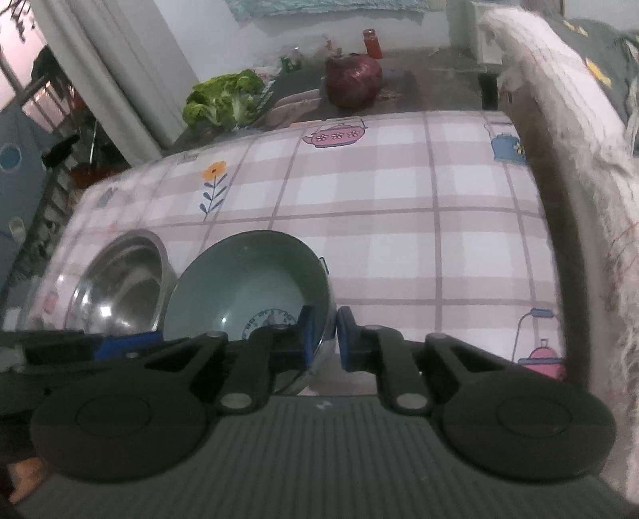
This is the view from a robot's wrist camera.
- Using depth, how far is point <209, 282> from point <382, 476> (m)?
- roughly 0.163 meters
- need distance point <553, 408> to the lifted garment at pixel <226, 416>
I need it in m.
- lifted garment not found
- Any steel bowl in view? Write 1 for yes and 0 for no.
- 1
